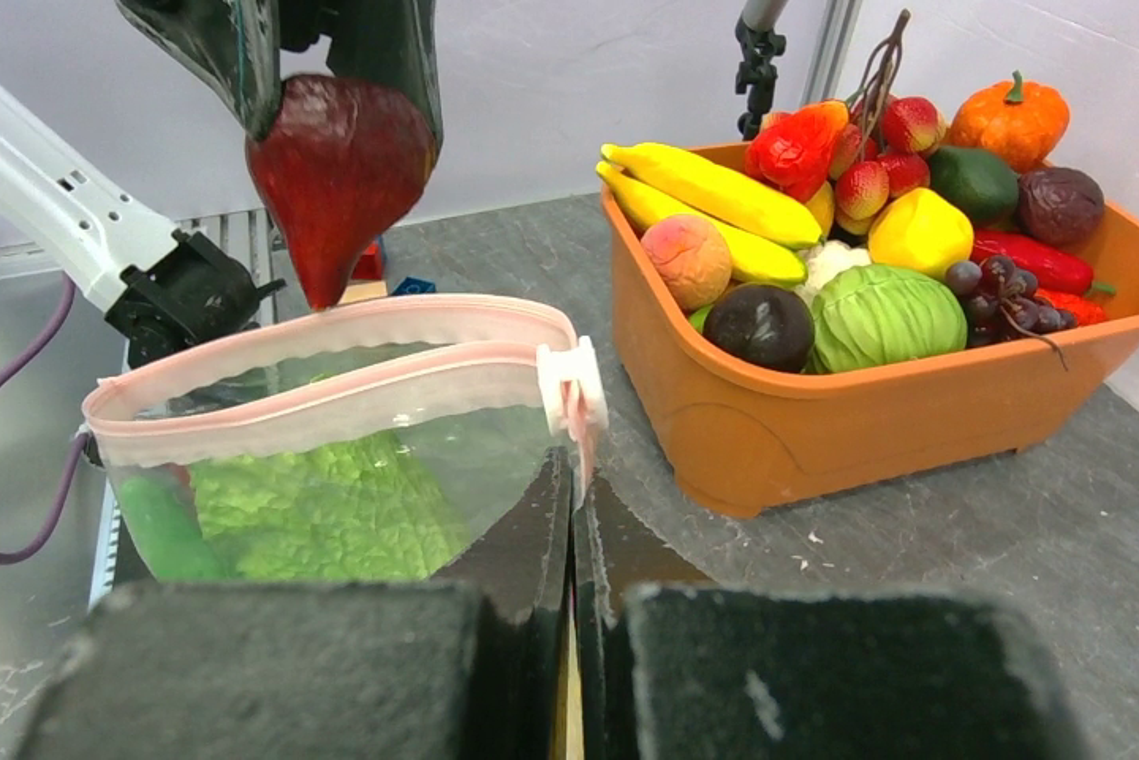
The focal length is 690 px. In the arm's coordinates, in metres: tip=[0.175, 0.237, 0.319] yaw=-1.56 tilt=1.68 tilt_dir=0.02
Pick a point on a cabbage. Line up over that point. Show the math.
Cabbage: pixel (888, 315)
Spot straight below the gripper: below the image
Gap right in the image ≈ 0.182 m
Gap up in the image ≈ 0.212 m
Image right, in the arm's axes = (cos(yaw), sin(yaw)) = (cos(-1.56), sin(-1.56)) = (0.011, -1.000)
Image up, in the arm's axes = (-sin(yaw), cos(yaw)) = (1.000, 0.011)
Move = gap right * image right + gap up * image up = 0.182 * (0.011, -1.000) + 0.212 * (1.000, 0.011) = (0.214, -0.180) m
New position = tip + move = (0.175, 0.237) + (0.214, -0.180) = (0.389, 0.057) m
Distance to move = sqrt(0.214^2 + (-0.180)^2) = 0.280 m
Lined up already (within 0.02 m)? 0.280 >= 0.02, so no
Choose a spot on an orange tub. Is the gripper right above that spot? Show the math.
Orange tub: pixel (777, 439)
Spot straight below the gripper: below the image
Gap right in the image ≈ 0.131 m
Gap up in the image ≈ 0.184 m
Image right, in the arm's axes = (cos(yaw), sin(yaw)) = (cos(-1.56), sin(-1.56)) = (0.011, -1.000)
Image up, in the arm's axes = (-sin(yaw), cos(yaw)) = (1.000, 0.011)
Move = gap right * image right + gap up * image up = 0.131 * (0.011, -1.000) + 0.184 * (1.000, 0.011) = (0.185, -0.129) m
New position = tip + move = (0.175, 0.237) + (0.185, -0.129) = (0.360, 0.108) m
Distance to move = sqrt(0.185^2 + (-0.129)^2) = 0.226 m
Lined up (within 0.02 m)? 0.226 >= 0.02, so no
